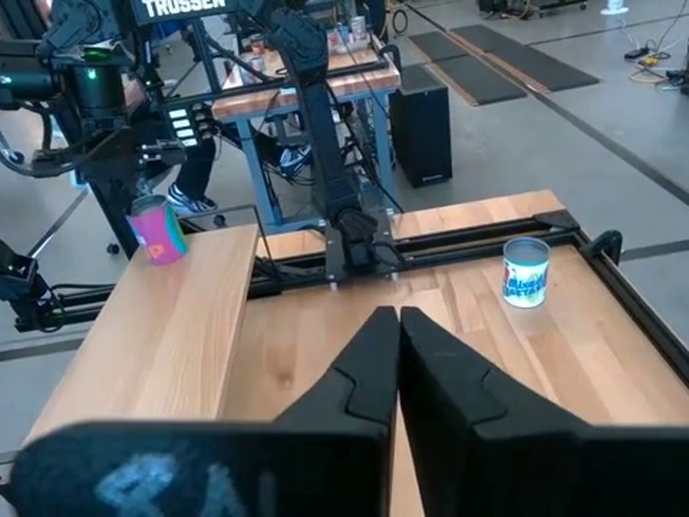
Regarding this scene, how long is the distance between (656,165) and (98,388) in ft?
9.818

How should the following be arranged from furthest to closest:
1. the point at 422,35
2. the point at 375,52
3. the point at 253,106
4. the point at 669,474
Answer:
the point at 422,35
the point at 375,52
the point at 253,106
the point at 669,474

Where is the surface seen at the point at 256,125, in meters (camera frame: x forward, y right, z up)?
(2.017, -0.381, 0.575)

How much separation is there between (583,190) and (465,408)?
279.2 centimetres

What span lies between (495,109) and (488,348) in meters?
3.417

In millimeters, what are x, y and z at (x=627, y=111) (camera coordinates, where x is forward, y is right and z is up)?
(3230, 1999, 1036)

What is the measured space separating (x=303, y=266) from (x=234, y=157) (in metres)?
2.983

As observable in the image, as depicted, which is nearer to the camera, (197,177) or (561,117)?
(197,177)

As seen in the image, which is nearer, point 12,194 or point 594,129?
point 594,129

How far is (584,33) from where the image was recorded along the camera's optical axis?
16.116 ft

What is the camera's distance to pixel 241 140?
201.2cm

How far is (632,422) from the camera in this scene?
518 millimetres

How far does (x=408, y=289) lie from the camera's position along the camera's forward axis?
0.778 meters

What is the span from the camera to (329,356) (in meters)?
0.687

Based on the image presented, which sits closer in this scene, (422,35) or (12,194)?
(12,194)

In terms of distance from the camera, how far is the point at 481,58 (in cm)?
478.4

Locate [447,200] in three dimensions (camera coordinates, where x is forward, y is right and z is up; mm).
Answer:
(2654, 586, 332)

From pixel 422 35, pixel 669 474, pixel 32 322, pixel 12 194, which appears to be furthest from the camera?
pixel 422 35

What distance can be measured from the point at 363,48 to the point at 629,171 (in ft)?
5.395

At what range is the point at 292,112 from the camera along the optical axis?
77.30 inches

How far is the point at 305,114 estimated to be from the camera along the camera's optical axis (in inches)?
25.97

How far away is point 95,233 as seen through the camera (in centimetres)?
312.3

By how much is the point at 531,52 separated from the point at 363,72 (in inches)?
139.86
